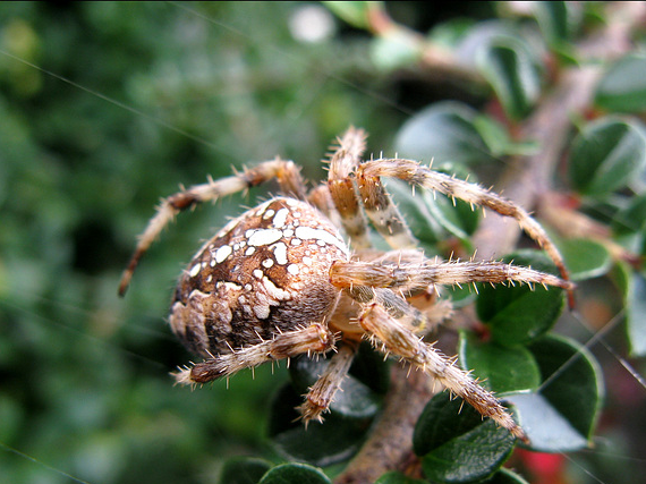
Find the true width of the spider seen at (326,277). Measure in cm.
Around 2.2 cm.

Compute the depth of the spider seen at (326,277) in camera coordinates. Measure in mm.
Around 53 mm.

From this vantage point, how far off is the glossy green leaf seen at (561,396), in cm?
Around 4.4 cm.

